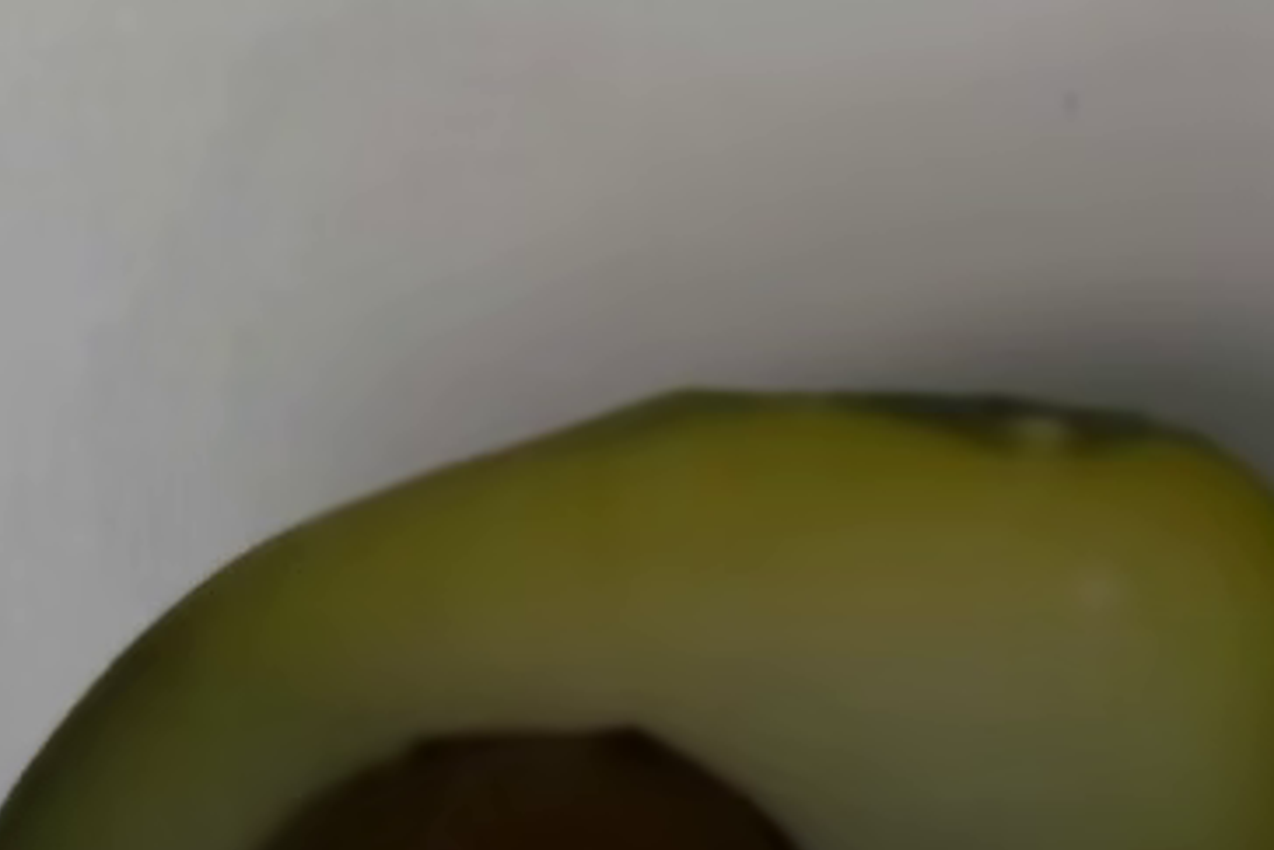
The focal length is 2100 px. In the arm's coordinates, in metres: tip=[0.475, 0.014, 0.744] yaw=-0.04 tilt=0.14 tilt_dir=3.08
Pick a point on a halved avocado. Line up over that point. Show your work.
Halved avocado: pixel (708, 704)
Going straight down, the gripper lands at: (599, 736)
Gap right in the image ≈ 0.006 m
Gap up in the image ≈ 0.006 m
Image right, in the arm's axes = (cos(yaw), sin(yaw)) = (cos(-0.04), sin(-0.04)) = (0.999, -0.040)
Image up, in the arm's axes = (-sin(yaw), cos(yaw)) = (0.040, 0.999)
Move = gap right × image right + gap up × image up = 0.006 × (0.999, -0.040) + 0.006 × (0.040, 0.999) = (0.006, 0.006) m
Goal = tip + move = (0.475, 0.014) + (0.006, 0.006) = (0.481, 0.020) m
Distance to move = √(0.006² + 0.006²) = 0.008 m
Lined up already (within 0.02 m)? 0.008 < 0.02, so yes
